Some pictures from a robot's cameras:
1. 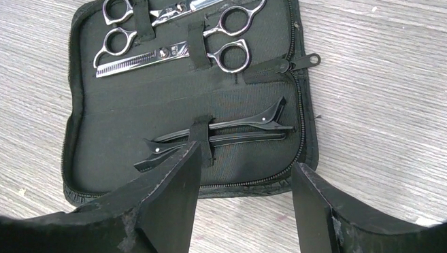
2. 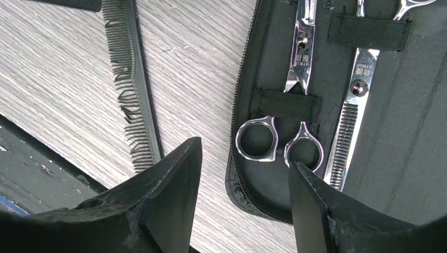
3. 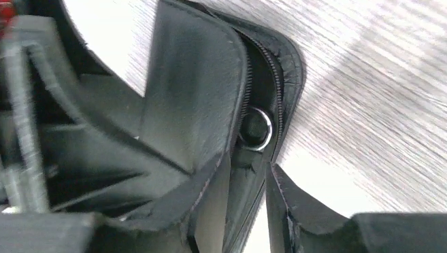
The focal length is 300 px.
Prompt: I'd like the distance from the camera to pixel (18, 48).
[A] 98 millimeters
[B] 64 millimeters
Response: A

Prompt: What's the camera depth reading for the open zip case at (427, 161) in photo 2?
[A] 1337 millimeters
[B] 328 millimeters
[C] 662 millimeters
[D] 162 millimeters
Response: D

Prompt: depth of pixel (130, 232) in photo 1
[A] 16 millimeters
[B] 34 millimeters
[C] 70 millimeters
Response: C

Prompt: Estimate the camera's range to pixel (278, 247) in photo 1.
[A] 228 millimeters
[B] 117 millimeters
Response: A

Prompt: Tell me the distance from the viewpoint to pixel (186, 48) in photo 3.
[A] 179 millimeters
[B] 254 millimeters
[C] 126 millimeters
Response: A

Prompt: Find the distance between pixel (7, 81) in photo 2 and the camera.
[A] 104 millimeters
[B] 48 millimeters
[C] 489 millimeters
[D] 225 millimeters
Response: D

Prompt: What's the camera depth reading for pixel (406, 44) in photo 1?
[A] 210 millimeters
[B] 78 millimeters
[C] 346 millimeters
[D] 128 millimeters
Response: A

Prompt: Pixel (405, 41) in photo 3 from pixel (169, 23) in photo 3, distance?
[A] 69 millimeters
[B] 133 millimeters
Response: B

